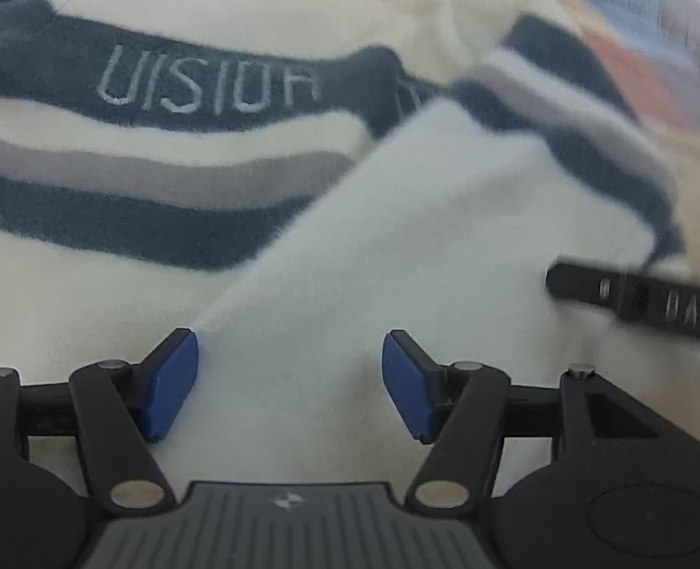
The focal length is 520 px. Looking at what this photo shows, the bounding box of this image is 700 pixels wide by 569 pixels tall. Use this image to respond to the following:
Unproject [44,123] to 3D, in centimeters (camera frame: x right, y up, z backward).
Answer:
(-15.5, 7.9, -22.3)

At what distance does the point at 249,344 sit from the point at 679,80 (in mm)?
719

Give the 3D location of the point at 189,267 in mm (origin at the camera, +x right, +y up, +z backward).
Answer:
(-64, 6, -201)

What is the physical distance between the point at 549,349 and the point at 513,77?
0.199m

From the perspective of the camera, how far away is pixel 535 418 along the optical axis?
100 millimetres

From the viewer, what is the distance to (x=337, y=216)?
20.4 cm

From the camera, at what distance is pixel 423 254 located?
219 millimetres

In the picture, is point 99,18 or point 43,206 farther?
point 99,18

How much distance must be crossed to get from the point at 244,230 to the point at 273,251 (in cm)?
3.3

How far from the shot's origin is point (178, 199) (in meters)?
0.218

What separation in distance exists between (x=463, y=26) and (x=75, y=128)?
333 mm

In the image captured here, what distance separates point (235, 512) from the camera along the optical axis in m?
0.060

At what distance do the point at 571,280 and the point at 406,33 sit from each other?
25.4cm

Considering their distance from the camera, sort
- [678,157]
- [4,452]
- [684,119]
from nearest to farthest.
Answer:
[4,452] → [678,157] → [684,119]

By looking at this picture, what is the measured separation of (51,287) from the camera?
17.4cm

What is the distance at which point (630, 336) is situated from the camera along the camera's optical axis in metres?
0.235

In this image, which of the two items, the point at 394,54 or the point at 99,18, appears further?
the point at 394,54

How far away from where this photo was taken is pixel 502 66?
0.329 m

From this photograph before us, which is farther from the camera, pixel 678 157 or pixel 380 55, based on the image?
pixel 678 157

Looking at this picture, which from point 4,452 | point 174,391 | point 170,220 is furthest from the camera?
point 170,220

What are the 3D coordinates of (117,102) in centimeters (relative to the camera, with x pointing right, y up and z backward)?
(-12.6, 9.7, -25.0)

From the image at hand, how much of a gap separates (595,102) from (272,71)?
0.230m

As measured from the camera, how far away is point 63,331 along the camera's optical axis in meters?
0.166
